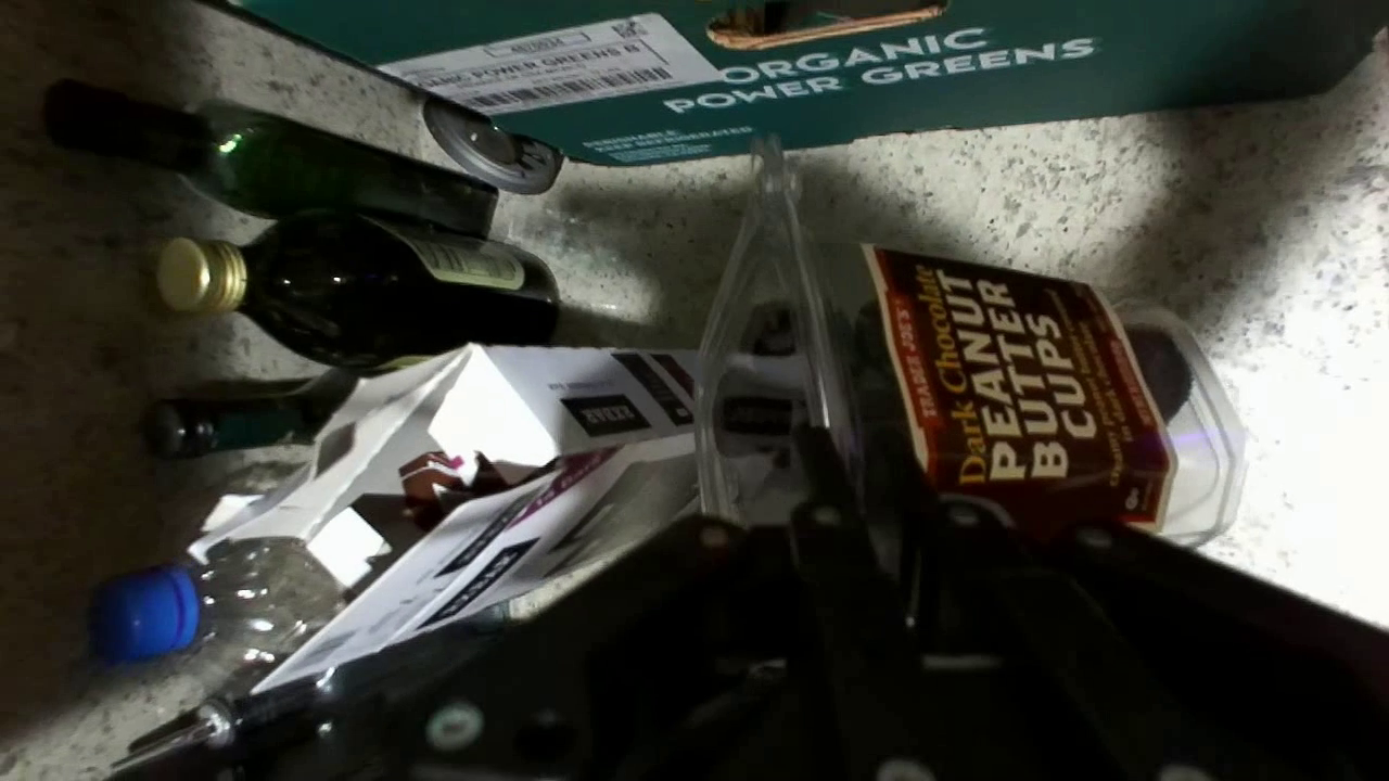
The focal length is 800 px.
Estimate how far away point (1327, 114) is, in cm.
39.7
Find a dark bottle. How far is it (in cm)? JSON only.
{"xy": [373, 294], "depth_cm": 43.7}
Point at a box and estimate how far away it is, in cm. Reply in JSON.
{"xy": [638, 82], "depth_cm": 37.7}
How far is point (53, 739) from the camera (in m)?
0.377
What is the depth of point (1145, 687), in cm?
8.1
